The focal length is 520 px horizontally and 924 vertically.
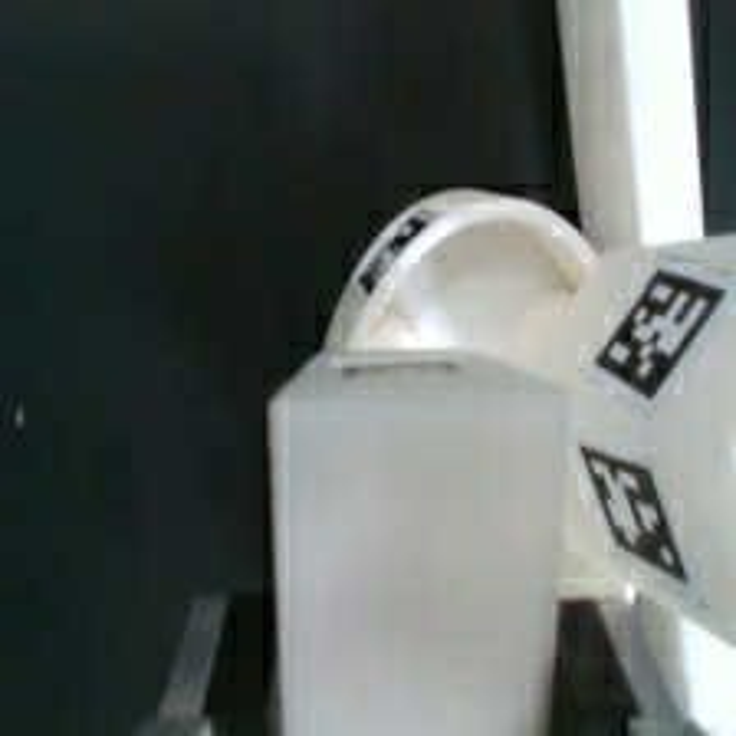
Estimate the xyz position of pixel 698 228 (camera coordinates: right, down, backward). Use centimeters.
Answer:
(9.2, -2.1, -14.7)

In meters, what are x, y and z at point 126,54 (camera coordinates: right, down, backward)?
(-0.067, -0.047, -0.142)

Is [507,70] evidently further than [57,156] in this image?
Yes

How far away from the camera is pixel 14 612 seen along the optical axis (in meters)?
0.155

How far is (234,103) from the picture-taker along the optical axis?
14.9cm

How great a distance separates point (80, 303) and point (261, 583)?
7.1 cm

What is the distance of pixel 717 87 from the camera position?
0.582ft

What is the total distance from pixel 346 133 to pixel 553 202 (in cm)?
7.0

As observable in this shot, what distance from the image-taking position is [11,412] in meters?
0.149

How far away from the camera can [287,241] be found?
157 millimetres

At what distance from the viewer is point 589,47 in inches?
5.89

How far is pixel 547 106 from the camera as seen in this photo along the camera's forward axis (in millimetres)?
166

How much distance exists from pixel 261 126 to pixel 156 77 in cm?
2.9

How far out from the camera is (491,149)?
0.165 metres

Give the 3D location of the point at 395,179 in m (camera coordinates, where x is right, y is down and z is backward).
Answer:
(0.007, -0.032, -0.161)

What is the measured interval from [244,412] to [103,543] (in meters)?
0.047

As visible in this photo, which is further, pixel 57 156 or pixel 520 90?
pixel 520 90

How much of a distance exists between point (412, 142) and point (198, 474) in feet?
0.288

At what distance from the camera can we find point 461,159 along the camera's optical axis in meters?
0.164

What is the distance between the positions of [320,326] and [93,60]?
0.074 meters

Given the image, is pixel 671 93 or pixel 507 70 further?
pixel 507 70
